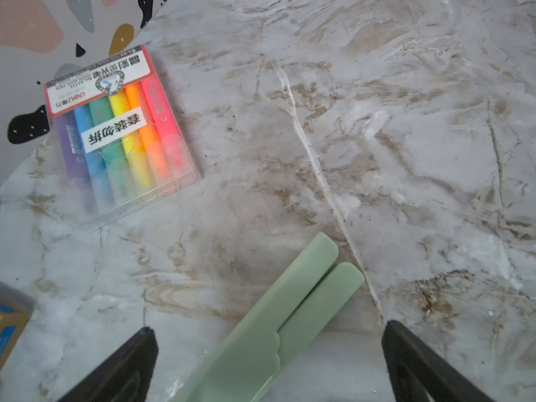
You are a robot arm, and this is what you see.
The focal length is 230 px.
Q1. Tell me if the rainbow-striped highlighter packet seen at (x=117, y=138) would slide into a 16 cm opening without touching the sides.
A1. Yes

